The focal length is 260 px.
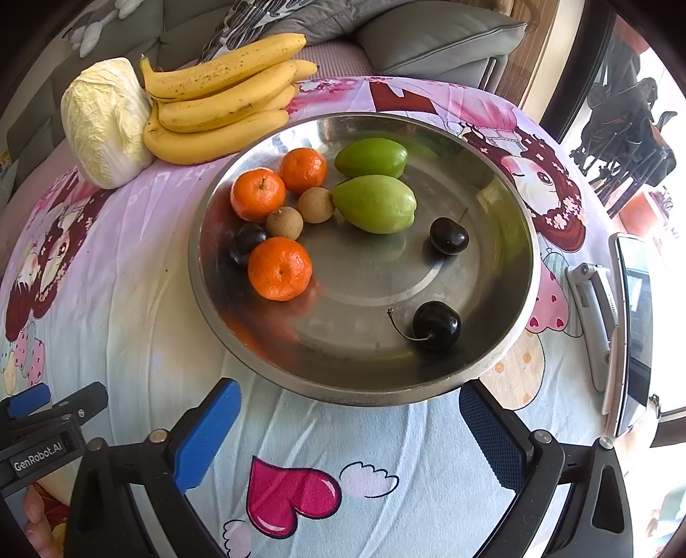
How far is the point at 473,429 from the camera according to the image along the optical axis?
8.9cm

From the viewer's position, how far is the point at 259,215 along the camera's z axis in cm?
16.2

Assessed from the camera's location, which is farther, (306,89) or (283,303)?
(306,89)

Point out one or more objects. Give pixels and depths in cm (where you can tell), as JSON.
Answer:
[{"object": "grey sofa", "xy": [428, 38]}, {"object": "steel bowl", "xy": [509, 201], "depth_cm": 15.8}, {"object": "napa cabbage", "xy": [105, 125]}, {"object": "stand", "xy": [597, 329]}]

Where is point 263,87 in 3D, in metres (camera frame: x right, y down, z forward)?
(-0.083, -0.211, 0.184)

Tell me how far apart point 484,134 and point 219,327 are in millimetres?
325

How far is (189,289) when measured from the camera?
0.158 meters

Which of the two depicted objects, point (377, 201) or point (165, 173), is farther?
point (165, 173)

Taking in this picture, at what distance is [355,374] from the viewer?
130 millimetres

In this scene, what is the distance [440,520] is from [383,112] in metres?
0.366

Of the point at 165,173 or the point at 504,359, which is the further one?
the point at 165,173

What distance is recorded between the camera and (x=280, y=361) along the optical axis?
0.399 feet

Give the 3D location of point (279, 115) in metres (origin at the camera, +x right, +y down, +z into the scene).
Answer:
(-0.072, -0.197, 0.220)

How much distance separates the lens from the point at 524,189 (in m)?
0.193

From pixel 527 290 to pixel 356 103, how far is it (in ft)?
0.918

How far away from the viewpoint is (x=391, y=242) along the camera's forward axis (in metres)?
0.174

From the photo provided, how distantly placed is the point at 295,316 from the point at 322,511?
11.3 centimetres

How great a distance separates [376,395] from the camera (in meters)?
0.108
